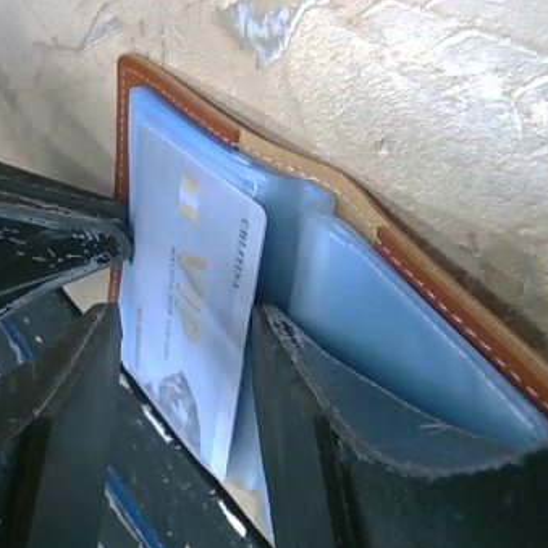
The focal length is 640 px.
Q: How far left or right should I steer the arm to line up with the white VIP credit card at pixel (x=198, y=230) in cm?
A: Right: 0.4cm.
Q: Question for the scene: gripper goes 0.7cm ahead in its facing direction — is the white VIP credit card still beyond it?
A: Yes.
